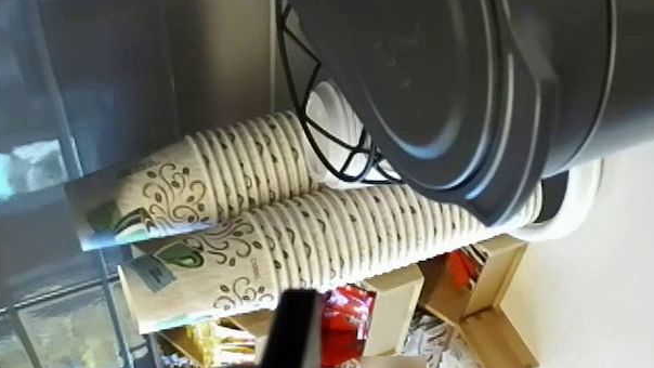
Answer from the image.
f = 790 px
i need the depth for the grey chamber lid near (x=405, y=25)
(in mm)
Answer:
Looks like 253 millimeters.
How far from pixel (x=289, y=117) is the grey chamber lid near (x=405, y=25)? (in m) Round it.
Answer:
Straight line: 0.48 meters.
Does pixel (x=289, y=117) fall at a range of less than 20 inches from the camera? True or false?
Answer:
false
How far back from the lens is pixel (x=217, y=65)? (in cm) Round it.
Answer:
I'd say 80 centimeters.
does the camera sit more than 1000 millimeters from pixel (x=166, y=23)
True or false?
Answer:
false
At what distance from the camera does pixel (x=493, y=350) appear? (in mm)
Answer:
910 millimeters from the camera.
